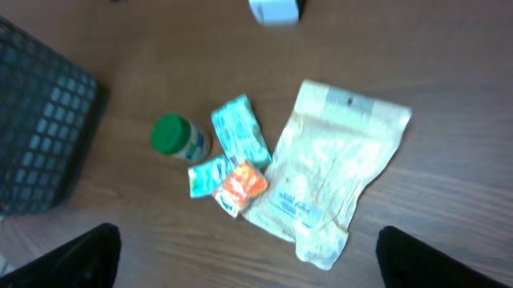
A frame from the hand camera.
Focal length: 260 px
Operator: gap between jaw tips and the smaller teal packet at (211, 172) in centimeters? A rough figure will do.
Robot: 33 cm
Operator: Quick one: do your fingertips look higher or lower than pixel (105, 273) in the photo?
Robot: higher
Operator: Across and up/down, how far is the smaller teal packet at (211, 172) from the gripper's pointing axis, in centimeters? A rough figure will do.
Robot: left 7 cm; down 15 cm
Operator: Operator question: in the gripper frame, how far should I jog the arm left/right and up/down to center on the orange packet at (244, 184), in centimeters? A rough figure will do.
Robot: left 1 cm; down 13 cm
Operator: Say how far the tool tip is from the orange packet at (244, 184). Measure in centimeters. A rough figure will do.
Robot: 27 cm
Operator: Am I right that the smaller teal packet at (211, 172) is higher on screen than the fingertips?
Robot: yes
